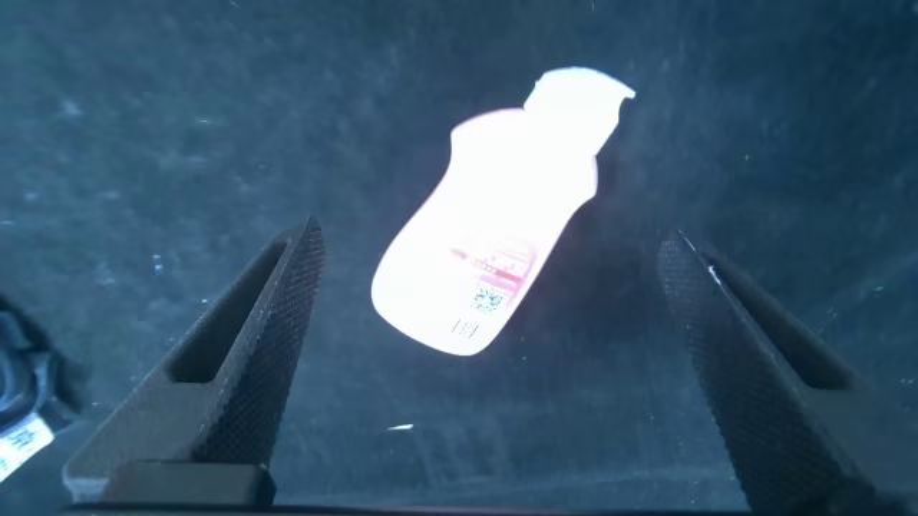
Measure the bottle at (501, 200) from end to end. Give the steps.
Physical size ≈ 10.8 cm
Edge pixels: (423, 342), (576, 67)
Size in the image = √((576 - 423)² + (342 - 67)²) = 315 px
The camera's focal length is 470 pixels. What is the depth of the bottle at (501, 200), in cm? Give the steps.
Depth = focal length × physical size / size in the image = 470 × 10.8 / 315 = 16.1 cm
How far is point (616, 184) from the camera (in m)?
0.17
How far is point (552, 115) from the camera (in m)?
0.14
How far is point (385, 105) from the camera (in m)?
0.17
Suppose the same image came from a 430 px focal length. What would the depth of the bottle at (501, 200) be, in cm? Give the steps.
Depth = focal length × physical size / size in the image = 430 × 10.8 / 315 = 14.7 cm
